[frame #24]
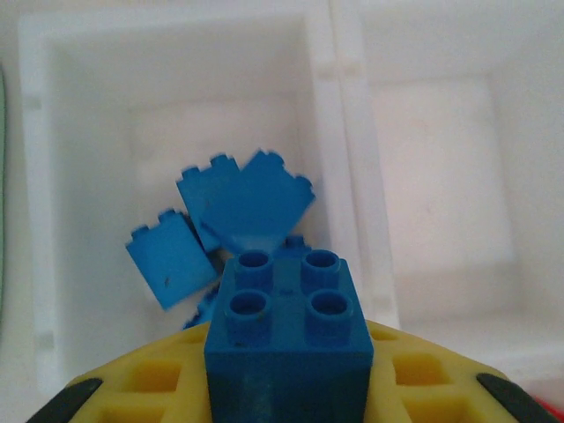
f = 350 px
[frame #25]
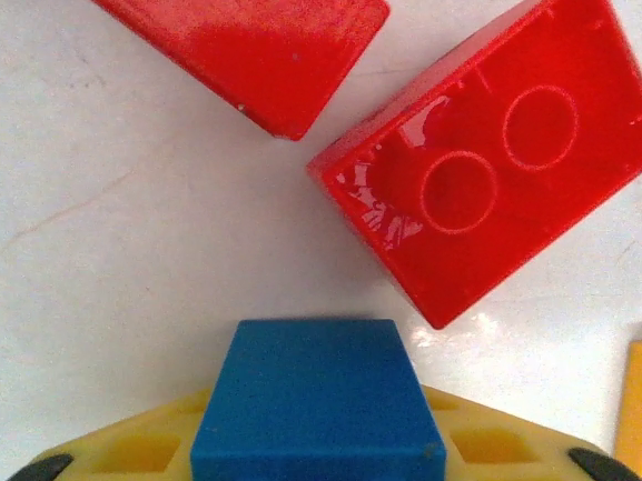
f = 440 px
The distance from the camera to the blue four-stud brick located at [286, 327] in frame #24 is 6.6 cm.
